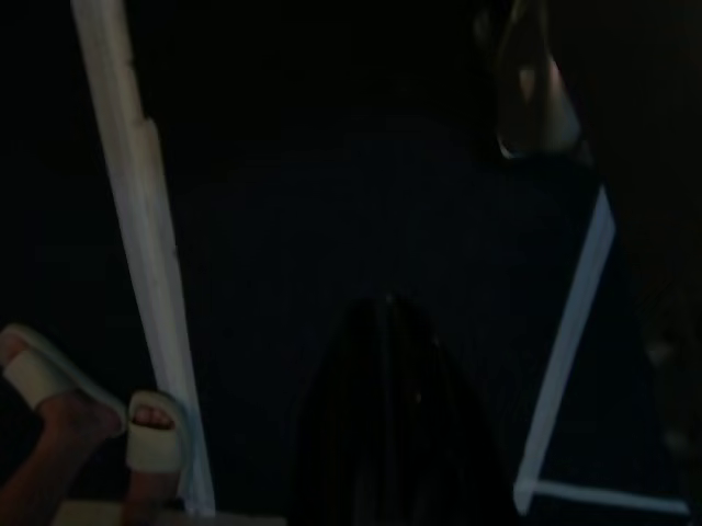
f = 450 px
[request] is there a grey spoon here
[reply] no
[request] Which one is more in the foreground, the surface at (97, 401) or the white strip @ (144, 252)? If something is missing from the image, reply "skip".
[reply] the white strip @ (144, 252)
